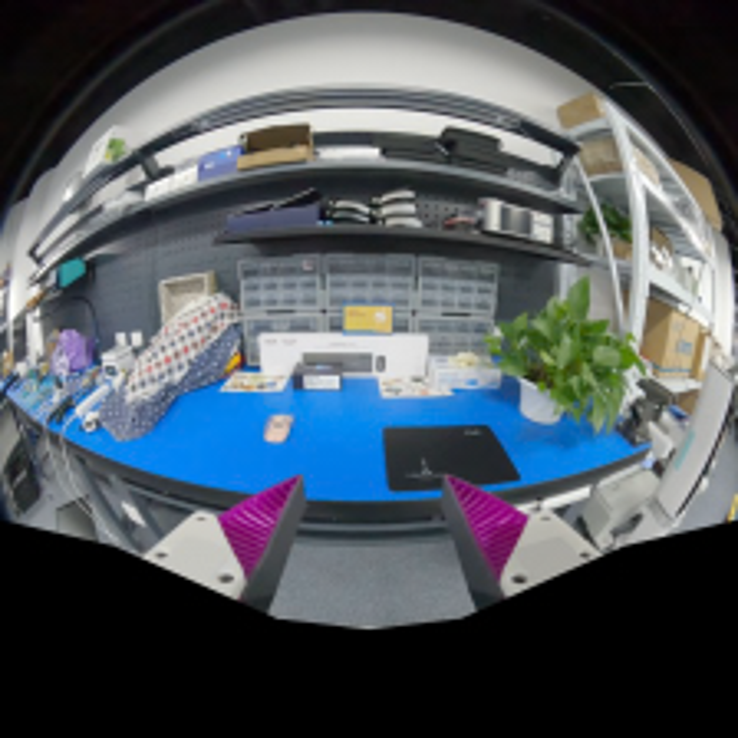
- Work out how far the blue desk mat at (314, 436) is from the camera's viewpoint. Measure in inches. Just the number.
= 24.4
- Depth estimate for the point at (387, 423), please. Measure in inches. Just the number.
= 26.7
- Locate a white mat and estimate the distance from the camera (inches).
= white mat not found
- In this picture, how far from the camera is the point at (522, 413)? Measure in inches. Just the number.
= 27.7
